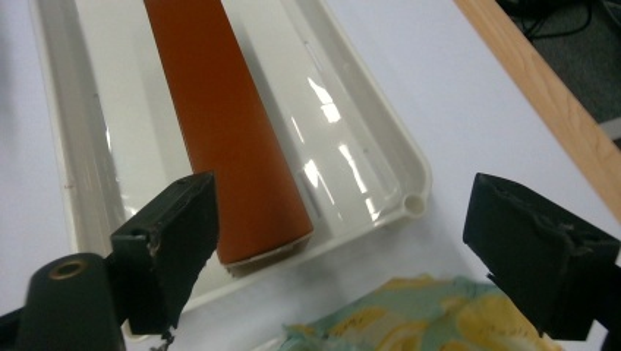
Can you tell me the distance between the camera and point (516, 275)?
0.07 m

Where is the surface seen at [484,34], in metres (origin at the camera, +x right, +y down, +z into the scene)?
(0.187, -0.151, 0.339)

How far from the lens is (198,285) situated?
0.634 ft

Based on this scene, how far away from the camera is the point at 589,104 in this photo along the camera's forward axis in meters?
1.13

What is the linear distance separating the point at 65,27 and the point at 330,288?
11.33 inches

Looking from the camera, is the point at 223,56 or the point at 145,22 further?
the point at 145,22

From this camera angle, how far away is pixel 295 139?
242 mm

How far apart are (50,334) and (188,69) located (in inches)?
6.70

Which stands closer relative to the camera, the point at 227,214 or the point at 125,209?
the point at 227,214

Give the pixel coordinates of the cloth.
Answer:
(396, 313)

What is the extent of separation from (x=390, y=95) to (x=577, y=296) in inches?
9.08

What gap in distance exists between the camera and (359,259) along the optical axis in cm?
21.4

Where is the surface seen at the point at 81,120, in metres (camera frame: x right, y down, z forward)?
(-0.157, -0.038, 0.217)

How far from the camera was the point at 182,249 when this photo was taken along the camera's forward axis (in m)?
0.07

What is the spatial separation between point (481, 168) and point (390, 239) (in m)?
0.10

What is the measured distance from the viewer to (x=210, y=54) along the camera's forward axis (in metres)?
0.19

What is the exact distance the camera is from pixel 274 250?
154 millimetres

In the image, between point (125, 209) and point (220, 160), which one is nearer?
point (220, 160)
